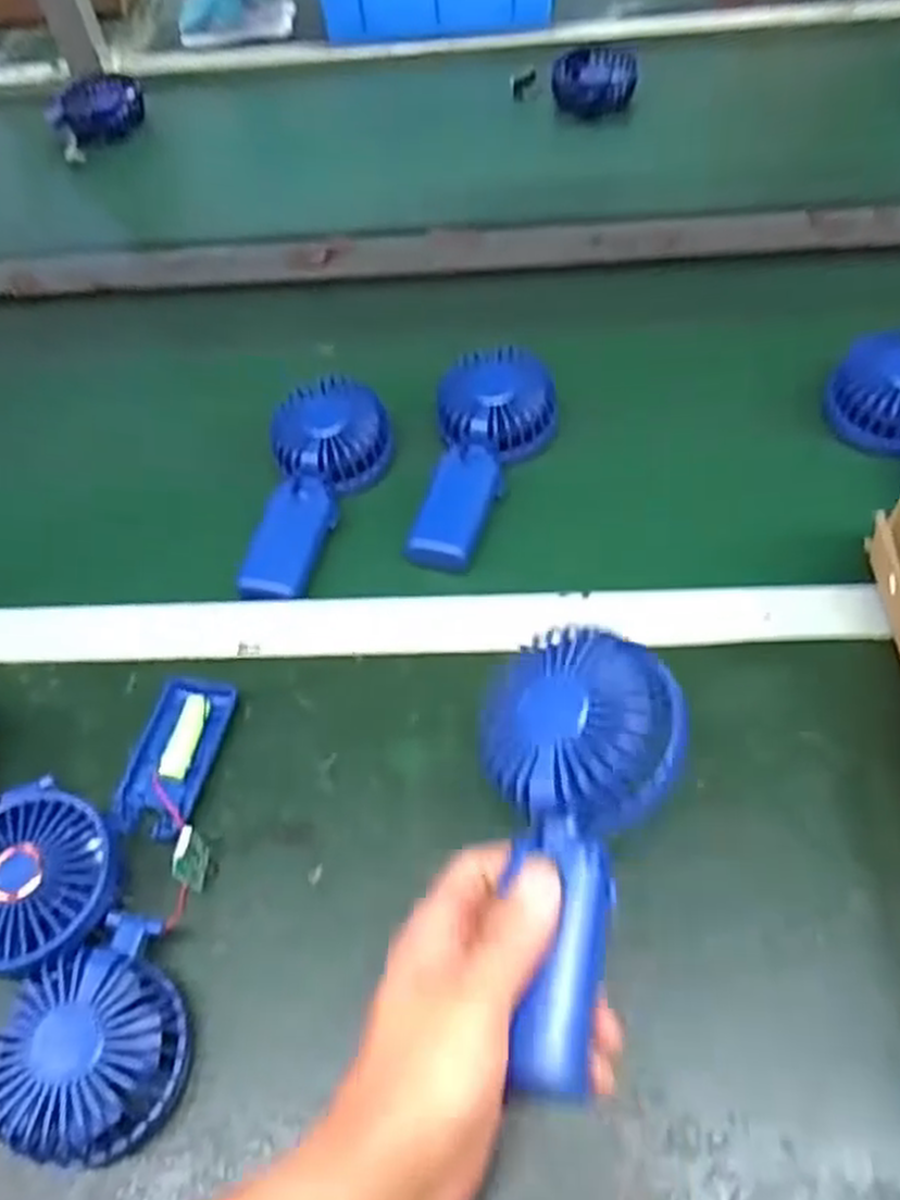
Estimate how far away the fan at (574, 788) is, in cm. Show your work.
Edges: (640, 644), (512, 1090)
Actual span ≈ 18.5 cm
Apparent span = √((640 - 512)² + (1090 - 644)²) = 464 px
Focal length ≈ 870 px
Distance = focal length × actual span / apparent span = 870 × 18.5 / 464 = 34.7 cm
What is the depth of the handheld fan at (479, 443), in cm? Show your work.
Edges: (508, 346), (459, 571)
Actual span ≈ 16.1 cm
Apparent span = √((508 - 459)² + (571 - 346)²) = 230 px
Distance = focal length × actual span / apparent span = 870 × 16.1 / 230 = 60.9 cm
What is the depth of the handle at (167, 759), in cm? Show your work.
Edges: (223, 683), (155, 839)
Actual span ≈ 9.8 cm
Apparent span = √((223 - 155)² + (839 - 683)²) = 170 px
Distance = focal length × actual span / apparent span = 870 × 9.8 / 170 = 50.2 cm
